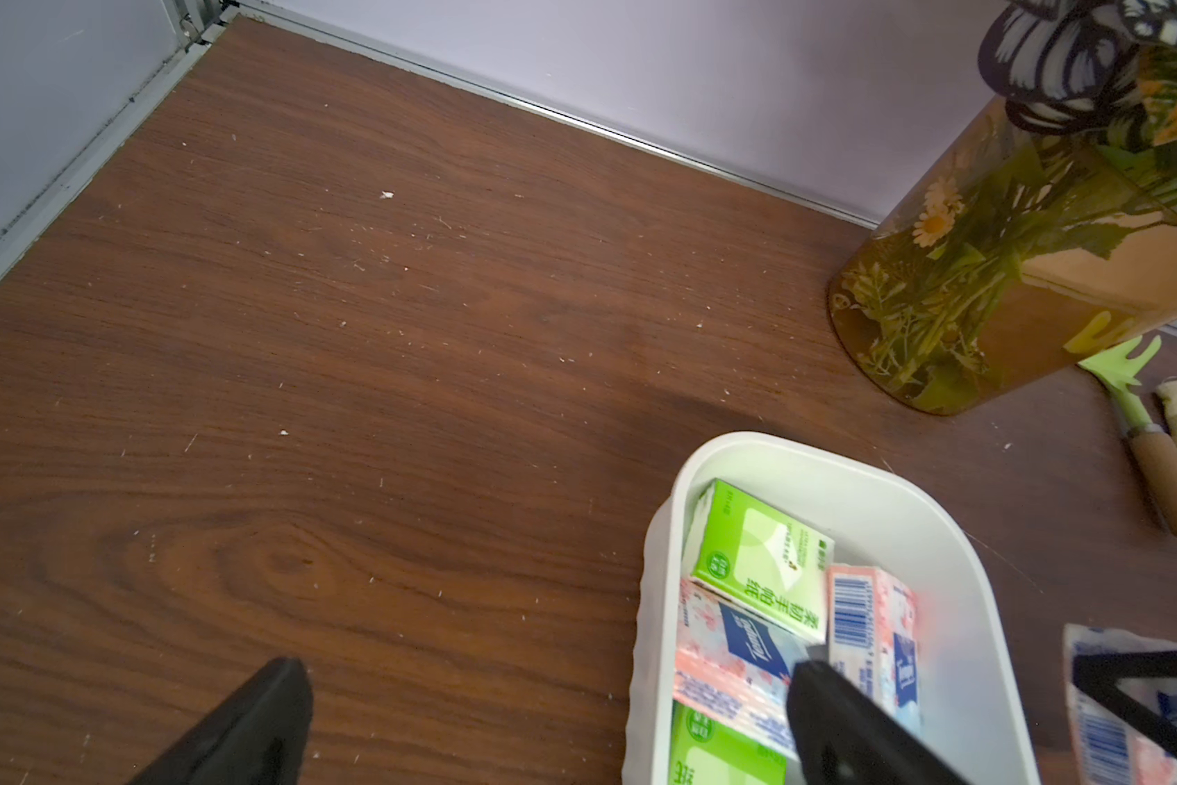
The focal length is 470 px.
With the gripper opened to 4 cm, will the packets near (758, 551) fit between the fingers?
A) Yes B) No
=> B)
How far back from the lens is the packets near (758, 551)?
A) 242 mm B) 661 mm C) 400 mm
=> A)
